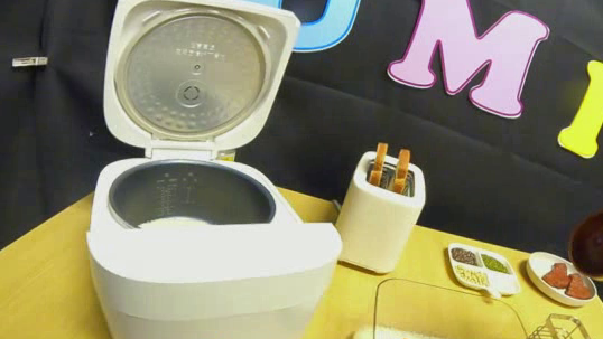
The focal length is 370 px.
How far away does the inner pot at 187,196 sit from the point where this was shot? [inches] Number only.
20.3
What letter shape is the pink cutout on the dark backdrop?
The letter M
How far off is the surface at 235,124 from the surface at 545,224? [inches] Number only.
34.2
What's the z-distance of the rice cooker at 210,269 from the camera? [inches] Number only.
9.9
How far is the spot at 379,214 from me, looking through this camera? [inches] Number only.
21.5
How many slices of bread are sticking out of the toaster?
Two
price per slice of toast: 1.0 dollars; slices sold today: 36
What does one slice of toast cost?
One slice of toast costs 1.0 dollars.
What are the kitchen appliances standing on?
A light wooden table
